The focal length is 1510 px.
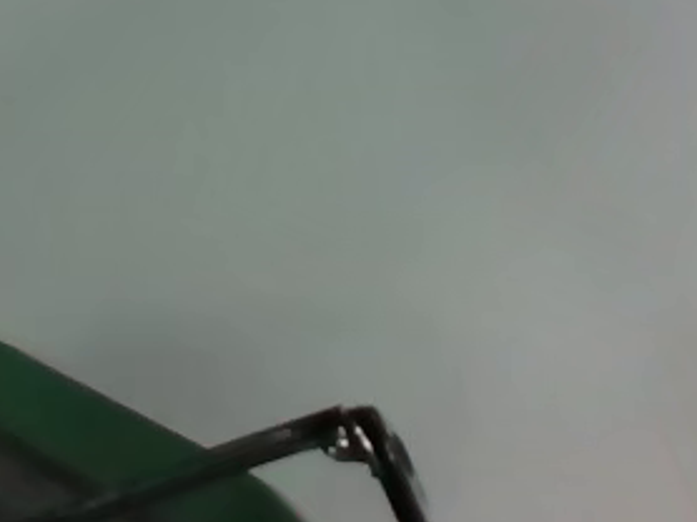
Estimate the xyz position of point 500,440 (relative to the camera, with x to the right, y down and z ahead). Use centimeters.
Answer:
(3.7, 4.4, 38.3)

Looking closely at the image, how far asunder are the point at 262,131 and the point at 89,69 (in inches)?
2.81

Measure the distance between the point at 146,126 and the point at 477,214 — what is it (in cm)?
11.4

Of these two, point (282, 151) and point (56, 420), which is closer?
point (56, 420)

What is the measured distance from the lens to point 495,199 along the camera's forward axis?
0.44m

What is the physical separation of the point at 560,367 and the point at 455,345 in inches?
1.12

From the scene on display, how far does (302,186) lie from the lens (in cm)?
45.5

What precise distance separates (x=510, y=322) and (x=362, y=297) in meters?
0.04

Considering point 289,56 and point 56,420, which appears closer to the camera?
point 56,420

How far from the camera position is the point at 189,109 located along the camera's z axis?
48.4 cm

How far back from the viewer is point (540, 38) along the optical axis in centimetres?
47.7

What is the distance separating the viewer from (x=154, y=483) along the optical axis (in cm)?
28.9

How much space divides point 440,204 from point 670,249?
2.58 inches

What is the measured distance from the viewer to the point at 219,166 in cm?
46.5

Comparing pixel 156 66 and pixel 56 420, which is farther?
pixel 156 66

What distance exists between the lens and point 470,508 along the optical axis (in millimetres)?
372

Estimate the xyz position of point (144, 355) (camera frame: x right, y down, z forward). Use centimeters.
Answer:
(-5.6, 2.6, 41.7)

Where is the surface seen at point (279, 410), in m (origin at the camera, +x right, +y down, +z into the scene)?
(-0.018, 0.039, 0.399)

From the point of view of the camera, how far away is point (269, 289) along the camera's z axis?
1.409 ft

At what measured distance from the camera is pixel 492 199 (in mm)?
439

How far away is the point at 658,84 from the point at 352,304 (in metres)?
0.12
